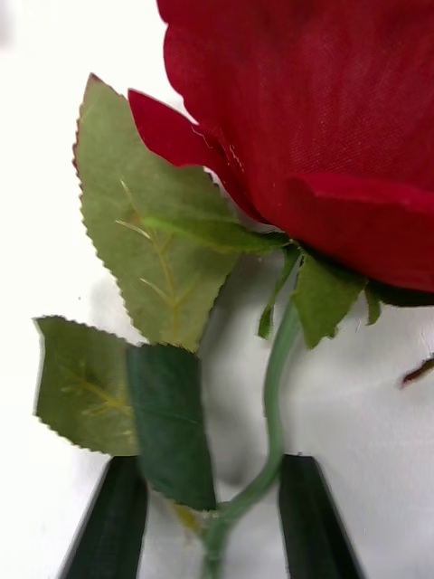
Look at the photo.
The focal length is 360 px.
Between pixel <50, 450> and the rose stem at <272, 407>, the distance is 2.8 inches.
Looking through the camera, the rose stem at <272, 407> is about 4.2 inches away.
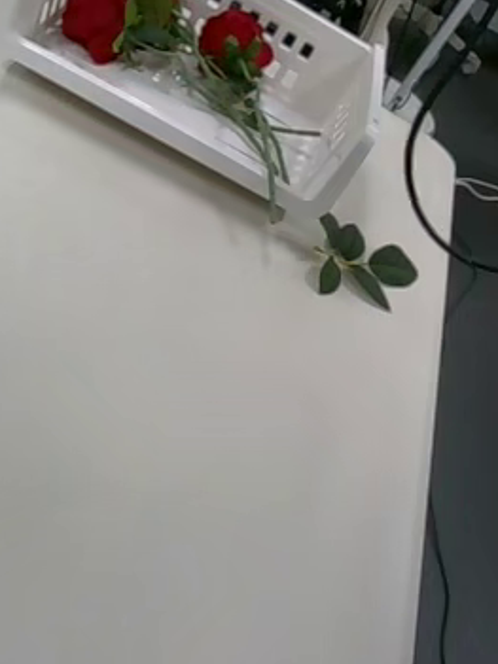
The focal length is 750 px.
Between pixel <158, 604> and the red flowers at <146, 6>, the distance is 22.5 inches.
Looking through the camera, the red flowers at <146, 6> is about 28.8 inches away.
